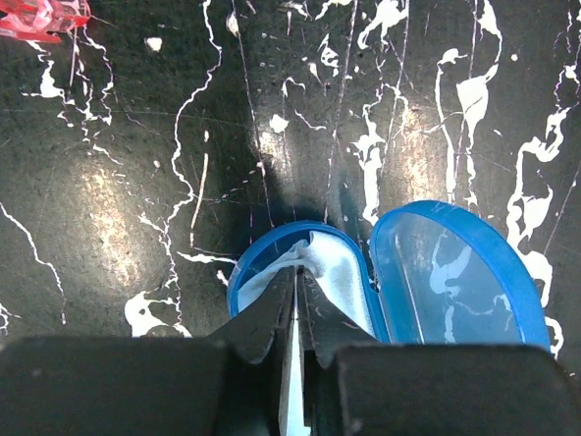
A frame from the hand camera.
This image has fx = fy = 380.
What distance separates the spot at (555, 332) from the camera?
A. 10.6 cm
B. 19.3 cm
B

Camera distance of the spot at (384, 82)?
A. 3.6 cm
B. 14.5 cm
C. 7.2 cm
B

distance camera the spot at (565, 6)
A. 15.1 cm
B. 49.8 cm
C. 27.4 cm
A

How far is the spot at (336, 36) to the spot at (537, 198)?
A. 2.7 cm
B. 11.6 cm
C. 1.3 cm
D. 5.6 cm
B

